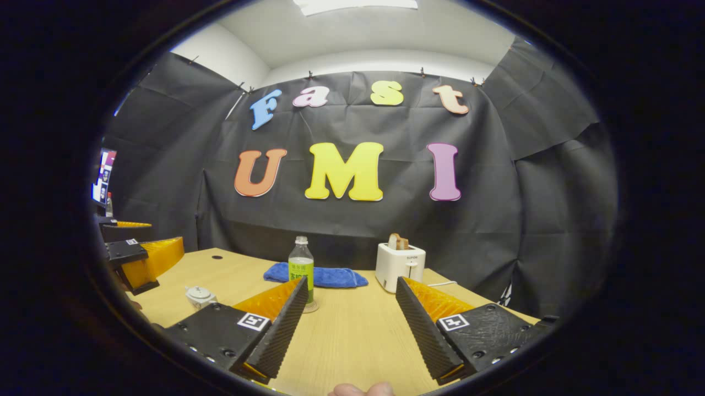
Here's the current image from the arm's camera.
[INFO] the surface at (x=377, y=146) depth: 0.816 m.
[INFO] distance from camera to the surface at (x=336, y=301): 0.435 m.
[INFO] the surface at (x=409, y=137) depth estimate: 0.807 m.
[INFO] sensor-to-surface at (x=271, y=251) distance: 0.770 m.
[INFO] depth to the surface at (x=278, y=203): 0.810 m.
[INFO] the surface at (x=254, y=88) range from camera: 1.161 m.
[INFO] the surface at (x=372, y=138) camera depth: 0.832 m.
